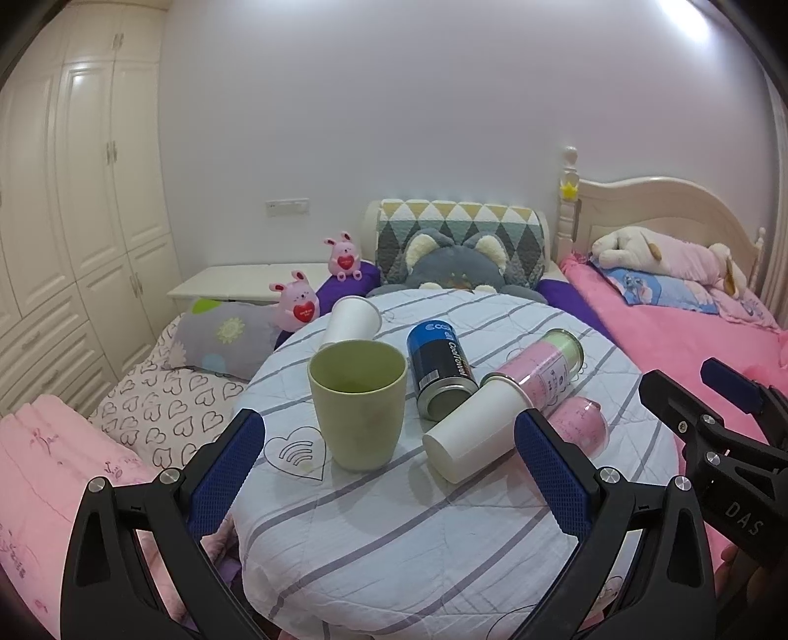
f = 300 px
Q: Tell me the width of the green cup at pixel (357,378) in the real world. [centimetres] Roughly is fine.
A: 7 cm
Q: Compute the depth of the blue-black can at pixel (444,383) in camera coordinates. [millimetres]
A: 285 mm
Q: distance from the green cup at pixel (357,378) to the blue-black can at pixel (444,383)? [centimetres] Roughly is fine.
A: 8 cm
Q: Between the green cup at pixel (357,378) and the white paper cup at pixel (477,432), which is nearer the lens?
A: the white paper cup
